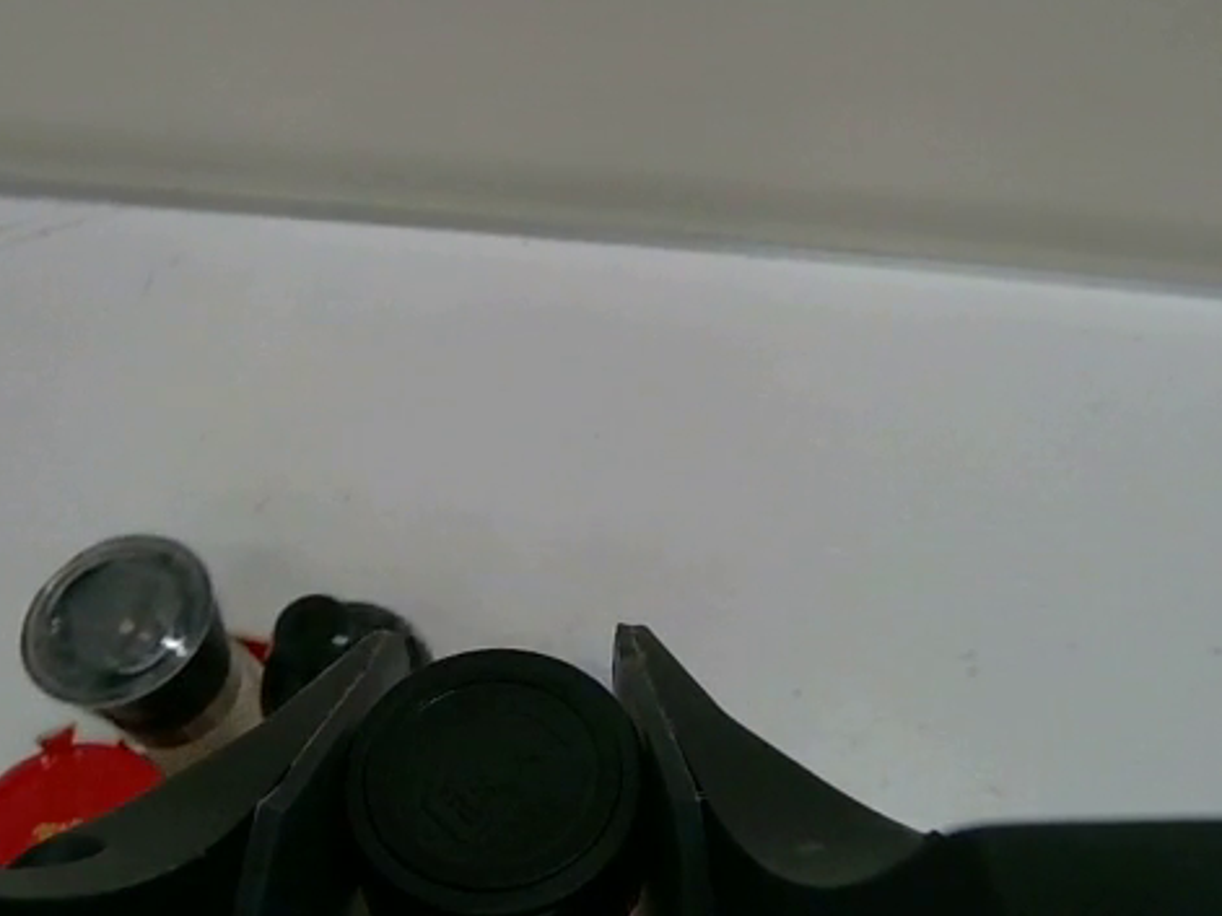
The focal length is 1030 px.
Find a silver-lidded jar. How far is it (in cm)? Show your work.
Pixel: (128, 642)
Opposite edges: (64, 699), (219, 609)
Span in pixels = sqrt((219 - 64)**2 + (699 - 609)**2) = 179 px
Physical span ~ 5.3 cm
Distance from the camera = focal length * physical span / span in pixels = 1030 * 5.3 / 179 = 30.5 cm
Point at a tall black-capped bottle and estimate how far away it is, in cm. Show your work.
Pixel: (496, 759)
Opposite edges: (367, 897), (639, 888)
Span in pixels = sqrt((639 - 367)**2 + (897 - 888)**2) = 272 px
Physical span ~ 2.8 cm
Distance from the camera = focal length * physical span / span in pixels = 1030 * 2.8 / 272 = 10.6 cm
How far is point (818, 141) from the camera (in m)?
0.55
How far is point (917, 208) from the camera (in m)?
0.58
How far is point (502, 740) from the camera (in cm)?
10.5
